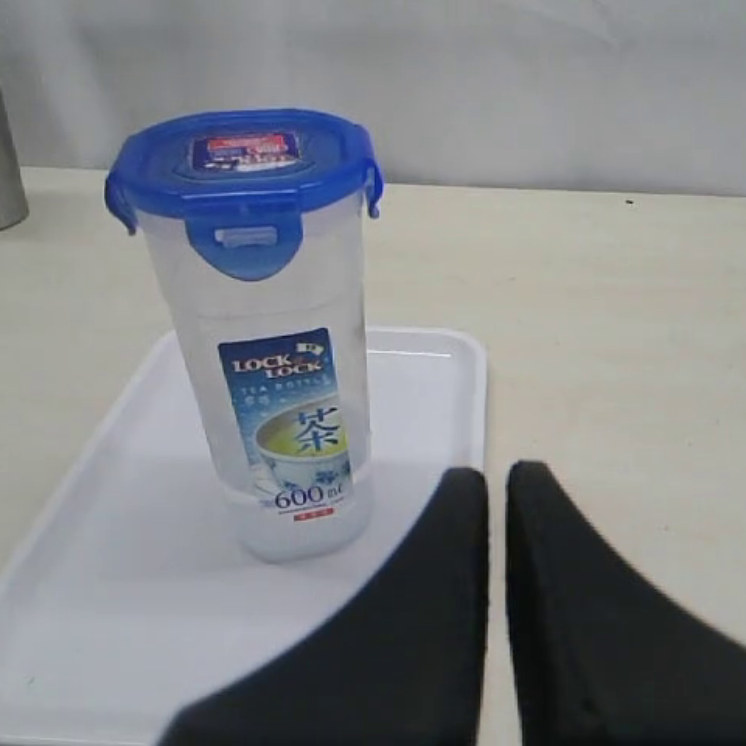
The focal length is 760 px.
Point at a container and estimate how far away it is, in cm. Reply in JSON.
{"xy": [244, 201], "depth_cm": 22.8}
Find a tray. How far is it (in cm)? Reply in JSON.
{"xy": [131, 606], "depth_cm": 31.8}
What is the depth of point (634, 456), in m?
0.397
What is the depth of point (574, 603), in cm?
7.5
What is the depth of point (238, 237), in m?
0.232
